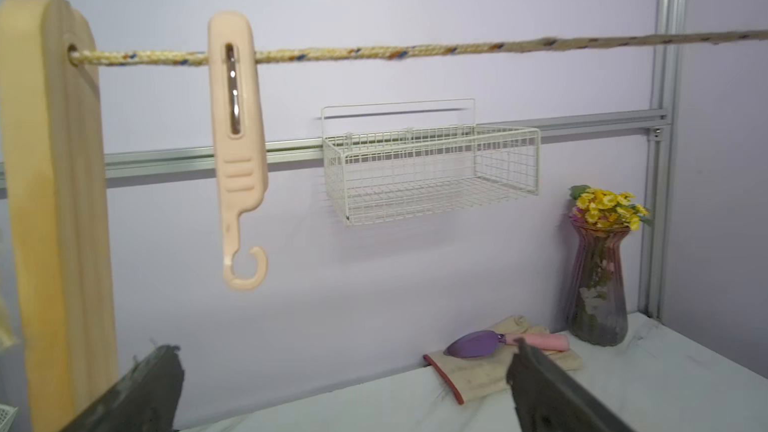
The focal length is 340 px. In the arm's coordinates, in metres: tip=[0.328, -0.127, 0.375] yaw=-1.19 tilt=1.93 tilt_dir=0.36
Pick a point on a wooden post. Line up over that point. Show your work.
Wooden post: pixel (49, 108)
Spot straight below the gripper: below the picture
Offset right in the picture ≈ -0.081 m
Offset up in the picture ≈ 0.007 m
Picture right, in the arm's axes = (cos(yaw), sin(yaw)) = (cos(-1.19), sin(-1.19)) = (0.372, -0.928)
Picture up, in the arm's axes = (-sin(yaw), cos(yaw)) = (0.928, 0.372)
Move = offset right × picture right + offset up × picture up = -0.081 × (0.372, -0.928) + 0.007 × (0.928, 0.372) = (-0.024, 0.078) m
Target = tip + move = (0.328, -0.127) + (-0.024, 0.078) = (0.304, -0.049) m
Length of the move = √((-0.024)² + 0.078²) = 0.082 m
Lined up before moving (within 0.02 m)? 0.082 ≥ 0.02, so no
